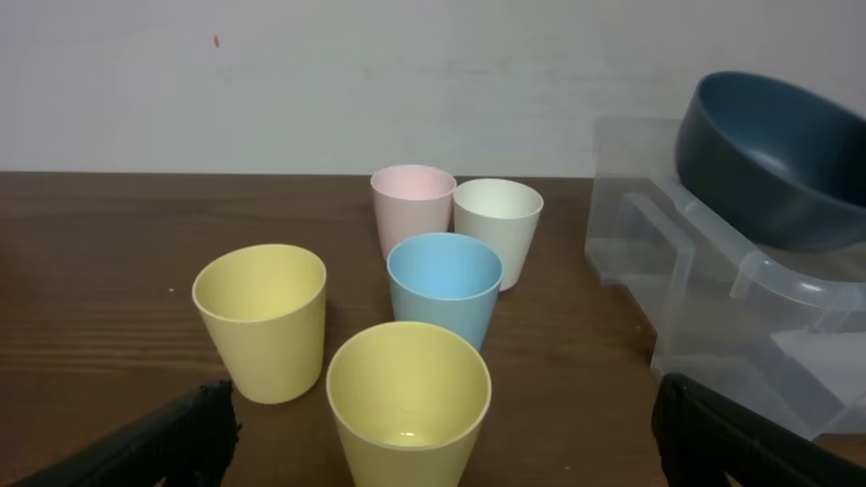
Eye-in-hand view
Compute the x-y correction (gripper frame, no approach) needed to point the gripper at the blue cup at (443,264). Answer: To center the blue cup at (443,264) on the tool axis, the gripper moves 0.5 centimetres to the right and 8.2 centimetres down.
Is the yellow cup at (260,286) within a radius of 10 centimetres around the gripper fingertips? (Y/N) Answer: N
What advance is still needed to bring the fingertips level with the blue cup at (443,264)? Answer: Looks like 21.1 centimetres.
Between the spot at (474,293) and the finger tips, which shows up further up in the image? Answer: The spot at (474,293) is further up in the image.
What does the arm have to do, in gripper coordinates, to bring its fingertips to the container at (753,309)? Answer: The fingertips will meet the container at (753,309) after a gripper-frame move of 17.2 centimetres to the right, 6.3 centimetres down and 12.7 centimetres forward.
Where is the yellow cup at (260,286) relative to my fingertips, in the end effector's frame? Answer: The gripper should go 11.7 centimetres to the left, 8.2 centimetres down and 18.0 centimetres forward.
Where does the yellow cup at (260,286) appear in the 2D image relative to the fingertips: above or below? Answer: In the 2D image, the yellow cup at (260,286) is above the fingertips.
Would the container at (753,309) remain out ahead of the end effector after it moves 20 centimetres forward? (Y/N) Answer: N
